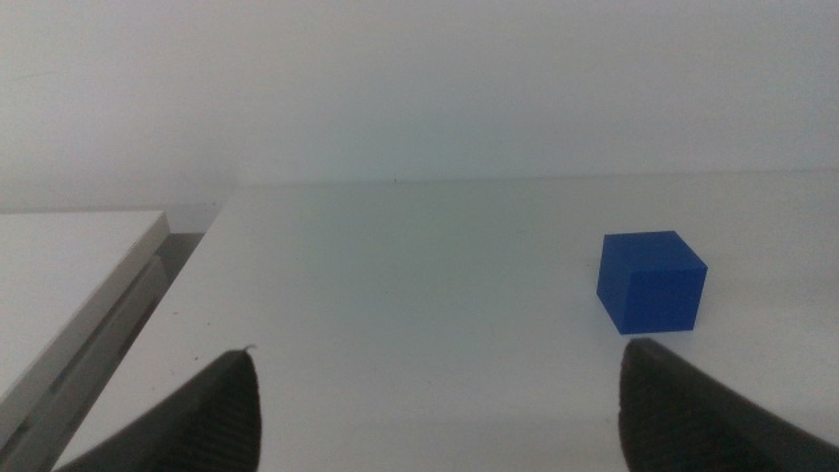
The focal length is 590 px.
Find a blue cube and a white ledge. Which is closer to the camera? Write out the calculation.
Blue cube: pixel (652, 281), depth: about 38.1 cm
White ledge: pixel (79, 289), depth: about 46.8 cm
Comparison: 38.1 < 46.8
Closer to the camera: blue cube
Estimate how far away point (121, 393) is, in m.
0.368
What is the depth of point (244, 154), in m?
0.616
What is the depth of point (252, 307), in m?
0.443
